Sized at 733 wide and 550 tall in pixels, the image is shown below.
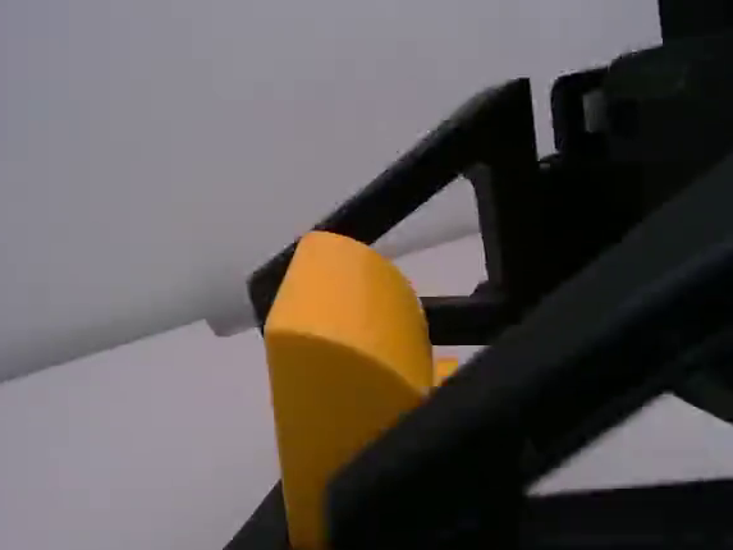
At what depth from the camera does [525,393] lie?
0.132ft

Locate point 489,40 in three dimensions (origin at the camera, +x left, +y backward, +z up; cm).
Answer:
(-12.4, -50.4, 23.7)

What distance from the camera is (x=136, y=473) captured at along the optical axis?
323 millimetres

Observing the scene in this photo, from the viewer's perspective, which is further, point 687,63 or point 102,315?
point 102,315

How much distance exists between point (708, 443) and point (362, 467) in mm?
454

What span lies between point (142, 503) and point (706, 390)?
320 millimetres

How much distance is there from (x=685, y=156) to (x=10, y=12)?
35.5 centimetres

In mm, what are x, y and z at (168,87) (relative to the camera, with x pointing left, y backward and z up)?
(140, -360, 132)

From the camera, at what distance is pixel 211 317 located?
465mm

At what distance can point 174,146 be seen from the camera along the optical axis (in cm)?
38.3

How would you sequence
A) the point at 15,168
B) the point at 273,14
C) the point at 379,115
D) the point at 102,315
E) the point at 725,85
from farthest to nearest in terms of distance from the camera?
the point at 379,115, the point at 102,315, the point at 273,14, the point at 15,168, the point at 725,85

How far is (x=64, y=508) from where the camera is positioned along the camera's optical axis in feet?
0.987

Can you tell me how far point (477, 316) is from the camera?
0.126 m

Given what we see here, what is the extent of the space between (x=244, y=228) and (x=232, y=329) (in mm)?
91

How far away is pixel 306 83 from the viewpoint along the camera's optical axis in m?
0.419

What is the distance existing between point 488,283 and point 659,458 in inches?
12.97

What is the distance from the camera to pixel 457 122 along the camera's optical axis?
4.54 inches

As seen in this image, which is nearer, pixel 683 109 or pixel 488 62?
pixel 683 109

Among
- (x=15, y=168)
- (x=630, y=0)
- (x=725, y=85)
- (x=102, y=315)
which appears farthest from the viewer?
(x=630, y=0)

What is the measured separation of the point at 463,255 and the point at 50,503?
1.460 ft

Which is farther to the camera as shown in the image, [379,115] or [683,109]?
[379,115]

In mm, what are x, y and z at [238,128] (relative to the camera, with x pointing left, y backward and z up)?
(102, -405, 116)

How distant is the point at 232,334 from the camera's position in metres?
0.443
